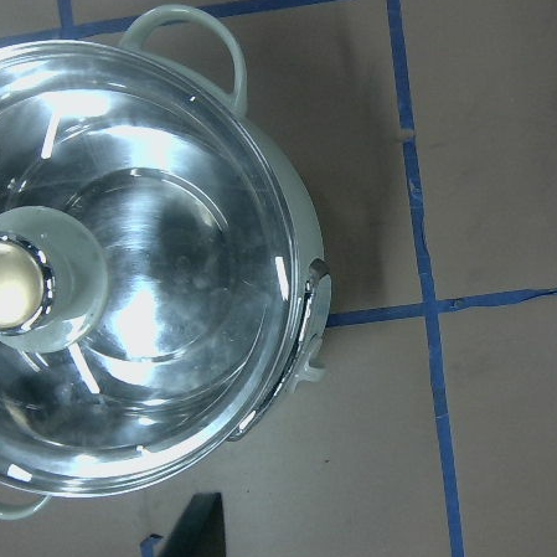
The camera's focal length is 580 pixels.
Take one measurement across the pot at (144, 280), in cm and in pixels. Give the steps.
True span: about 23.4 cm
Edges: (57, 41), (165, 477)
Apparent span = sqrt((165 - 57)^2 + (477 - 41)^2) = 449 px
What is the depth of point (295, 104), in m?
0.426
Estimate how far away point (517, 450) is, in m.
0.442
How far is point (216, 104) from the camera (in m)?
0.301
